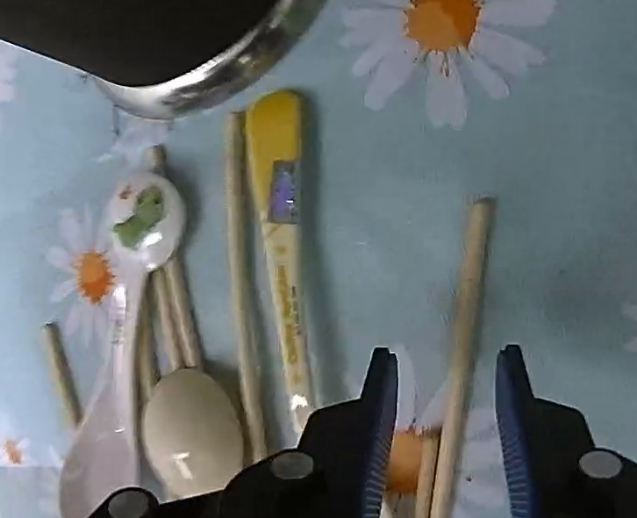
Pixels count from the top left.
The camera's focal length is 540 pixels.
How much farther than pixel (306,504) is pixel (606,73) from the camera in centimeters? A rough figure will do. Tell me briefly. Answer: 5 cm farther.
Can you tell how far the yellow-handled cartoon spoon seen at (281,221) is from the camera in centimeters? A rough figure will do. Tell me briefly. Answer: Close to 16 cm.
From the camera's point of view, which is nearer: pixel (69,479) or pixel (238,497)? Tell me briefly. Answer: Pixel (238,497), I think.
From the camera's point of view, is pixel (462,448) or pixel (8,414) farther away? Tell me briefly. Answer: Pixel (8,414) is further away.
